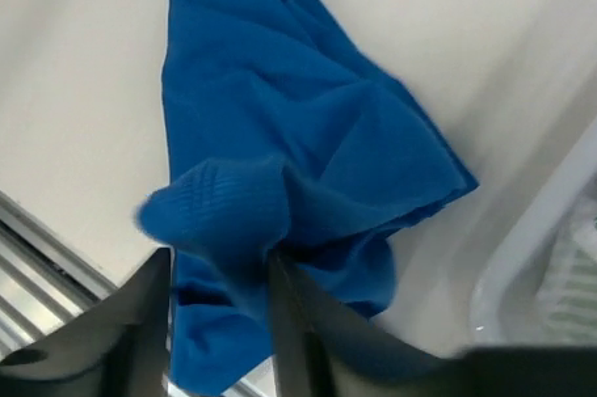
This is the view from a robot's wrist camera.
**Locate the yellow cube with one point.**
The camera can't see the yellow cube from here.

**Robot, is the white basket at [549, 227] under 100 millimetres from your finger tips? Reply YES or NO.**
NO

